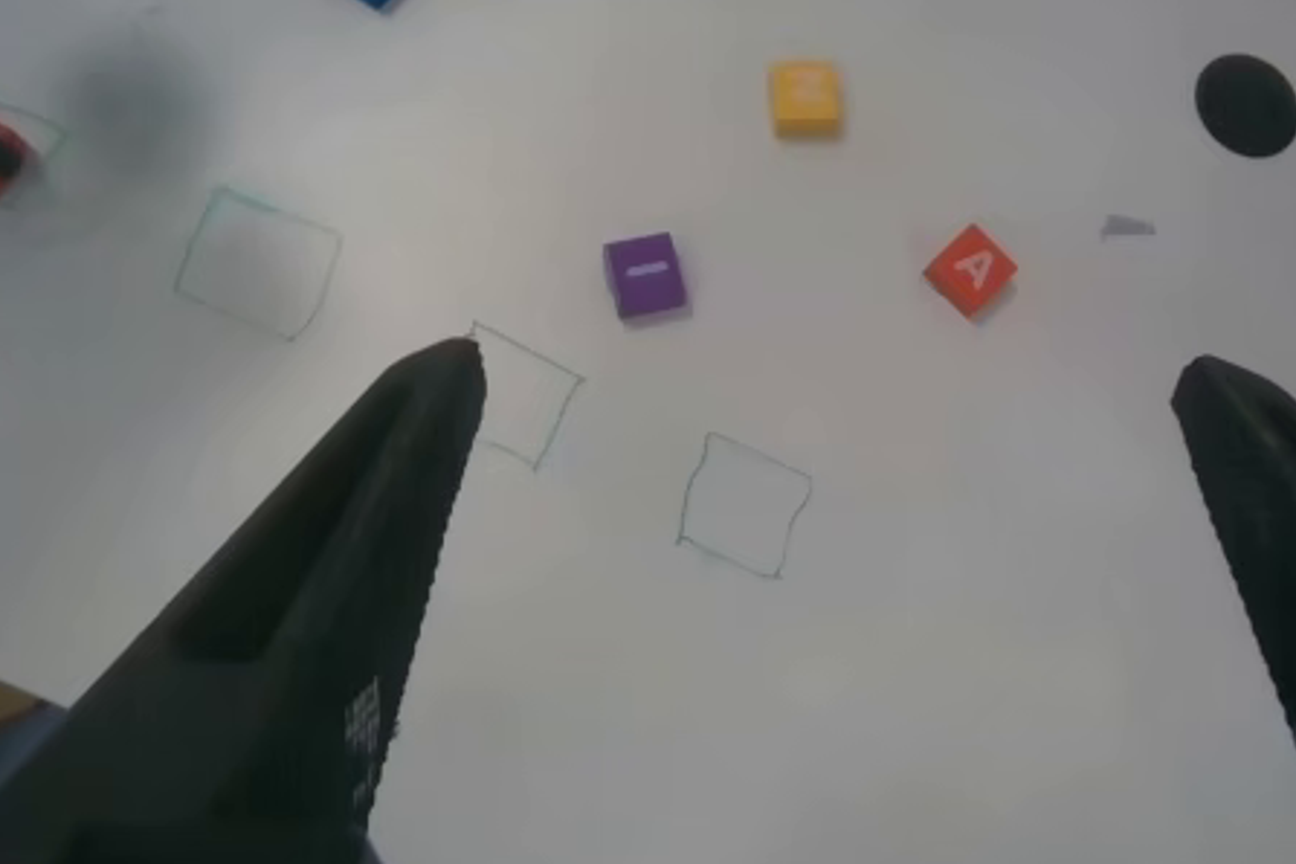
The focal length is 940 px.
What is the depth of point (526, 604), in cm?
38.4
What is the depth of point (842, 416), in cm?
42.0
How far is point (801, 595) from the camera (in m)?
0.40
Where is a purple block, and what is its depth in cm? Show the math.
Pixel: (642, 259)
Edges: (637, 240), (653, 311)
Span in pixels = √((653 − 637)² + (311 − 240)²) = 73 px
Real span ≈ 3.1 cm
Distance = focal length × real span / span in pixels = 940 × 3.1 / 73 = 39.9 cm
